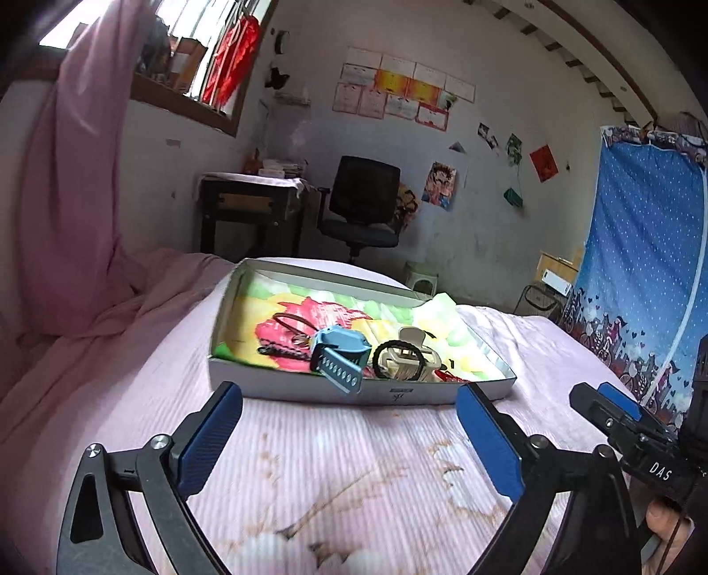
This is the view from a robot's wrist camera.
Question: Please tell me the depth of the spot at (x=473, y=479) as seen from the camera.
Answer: 6.8 inches

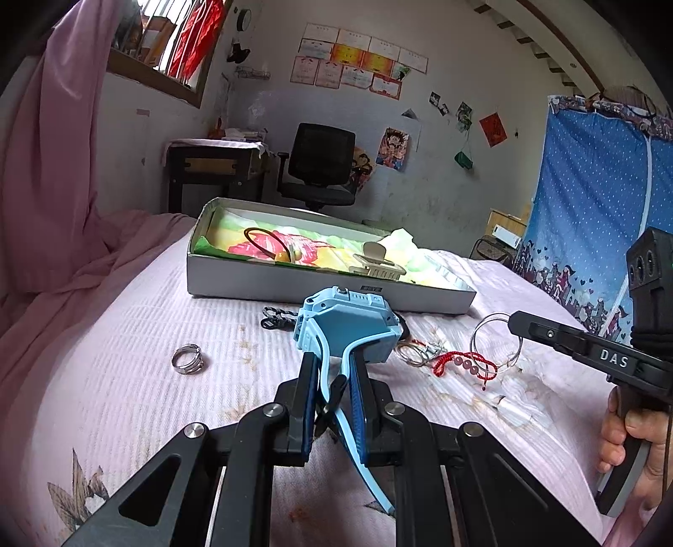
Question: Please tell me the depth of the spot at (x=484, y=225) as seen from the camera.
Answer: 97.1 inches

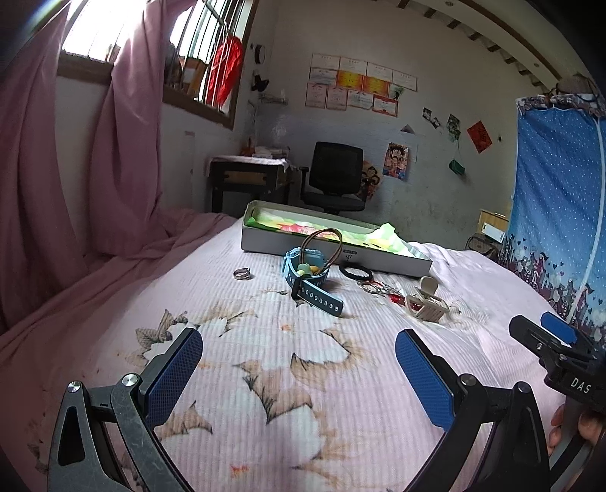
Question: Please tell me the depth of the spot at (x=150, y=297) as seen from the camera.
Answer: 9.2 inches

